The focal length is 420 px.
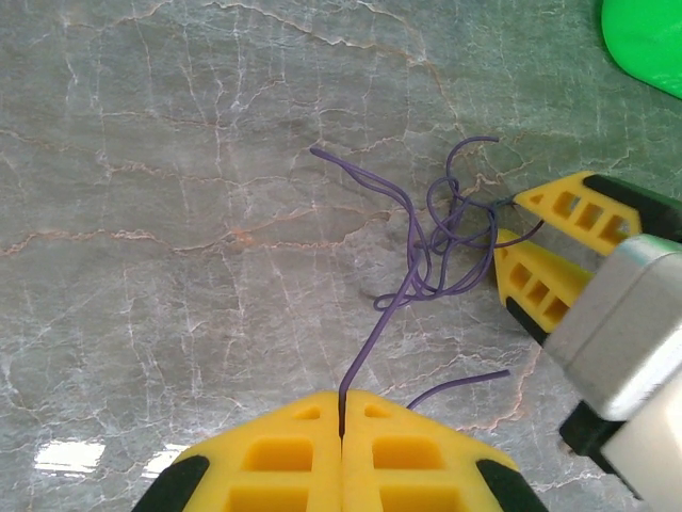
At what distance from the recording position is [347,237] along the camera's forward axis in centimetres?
19.3

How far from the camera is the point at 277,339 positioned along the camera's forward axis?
183 millimetres

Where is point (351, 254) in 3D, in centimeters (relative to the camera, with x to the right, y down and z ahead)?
(0.7, -0.1, 19.3)

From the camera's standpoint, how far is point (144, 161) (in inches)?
6.61

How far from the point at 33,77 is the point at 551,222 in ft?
0.71

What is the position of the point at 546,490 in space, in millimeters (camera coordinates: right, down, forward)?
(114, 126, 224)

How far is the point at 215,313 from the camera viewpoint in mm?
175

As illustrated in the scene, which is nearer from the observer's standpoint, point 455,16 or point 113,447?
point 113,447

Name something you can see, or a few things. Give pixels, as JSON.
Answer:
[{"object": "purple cables", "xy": [422, 256]}]

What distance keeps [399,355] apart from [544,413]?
93 millimetres

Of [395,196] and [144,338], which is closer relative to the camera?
[144,338]

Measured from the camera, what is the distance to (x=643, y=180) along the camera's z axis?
9.75 inches

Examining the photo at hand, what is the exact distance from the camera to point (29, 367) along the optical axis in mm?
155

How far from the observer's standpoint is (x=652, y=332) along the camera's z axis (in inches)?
3.69

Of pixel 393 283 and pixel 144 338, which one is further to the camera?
pixel 393 283

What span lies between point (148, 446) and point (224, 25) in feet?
0.58

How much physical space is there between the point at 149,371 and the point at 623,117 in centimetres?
28.6

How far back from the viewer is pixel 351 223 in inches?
7.61
